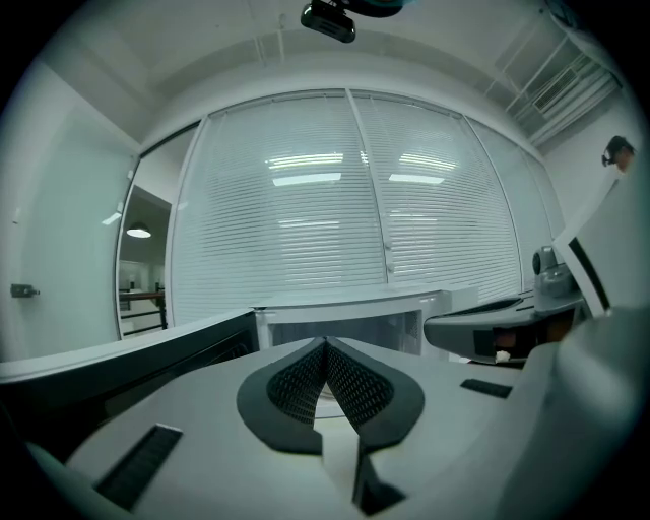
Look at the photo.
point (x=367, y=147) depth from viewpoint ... 0.71 meters.
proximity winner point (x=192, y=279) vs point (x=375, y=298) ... Point (x=375, y=298).
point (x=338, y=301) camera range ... 0.25 meters.
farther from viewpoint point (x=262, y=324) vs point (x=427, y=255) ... Point (x=427, y=255).
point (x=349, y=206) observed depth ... 0.67 meters.
